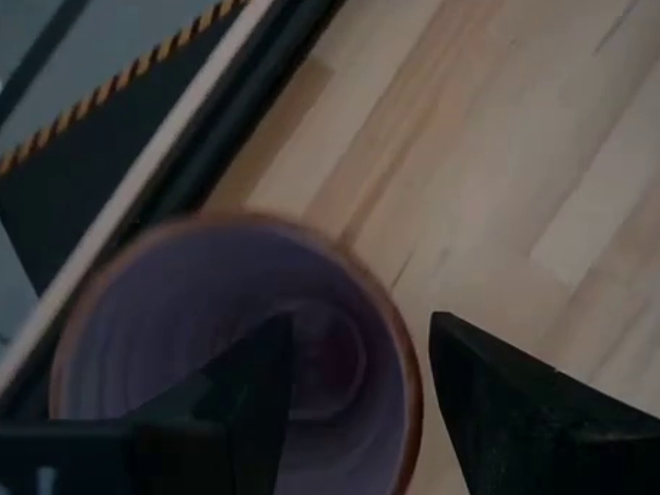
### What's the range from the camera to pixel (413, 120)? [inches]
7.9 inches

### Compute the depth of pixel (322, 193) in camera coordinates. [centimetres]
20.2 centimetres

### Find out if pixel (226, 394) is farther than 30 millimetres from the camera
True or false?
true

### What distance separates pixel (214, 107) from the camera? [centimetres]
19.3 centimetres

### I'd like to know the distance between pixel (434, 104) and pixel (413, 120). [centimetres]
1.1 centimetres

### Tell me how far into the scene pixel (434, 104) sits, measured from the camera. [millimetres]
200 millimetres

